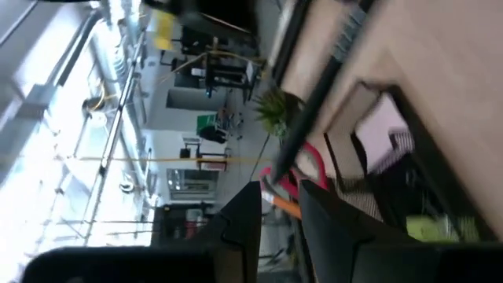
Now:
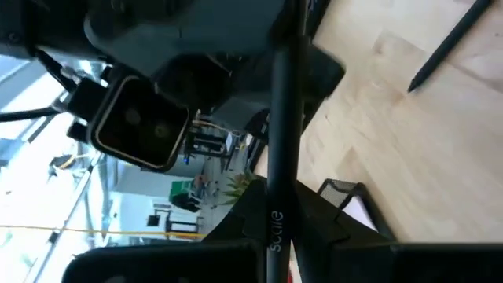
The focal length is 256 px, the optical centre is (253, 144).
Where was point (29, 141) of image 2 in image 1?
[61, 84]
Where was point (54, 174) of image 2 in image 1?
[89, 115]
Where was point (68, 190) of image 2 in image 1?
[104, 130]
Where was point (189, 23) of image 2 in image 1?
moved
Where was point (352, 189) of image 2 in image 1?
[385, 88]
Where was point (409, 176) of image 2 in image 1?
[449, 66]
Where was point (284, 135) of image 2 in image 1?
moved
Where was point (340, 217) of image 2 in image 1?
on the gripper
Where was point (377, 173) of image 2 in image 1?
[413, 70]
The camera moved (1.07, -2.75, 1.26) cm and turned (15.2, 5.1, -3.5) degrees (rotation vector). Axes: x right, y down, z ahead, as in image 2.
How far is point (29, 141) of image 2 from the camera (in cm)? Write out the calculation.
In image 1: (61, 84)
Lens distortion: small
Without the rotation = (61, 84) rotated by (-15.2, -5.1, 3.5) degrees = (32, 138)
Shift in x = 32 - 29 = 3 px, too small to triangulate
Depth ≈ 316.1 cm
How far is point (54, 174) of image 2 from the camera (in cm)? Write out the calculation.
In image 1: (89, 115)
Lens distortion: small
Without the rotation = (89, 115) rotated by (-15.2, -5.1, 3.5) degrees = (55, 172)
Shift in y = 172 - 174 = -2 px, too small to triangulate
Depth ≈ 379.6 cm
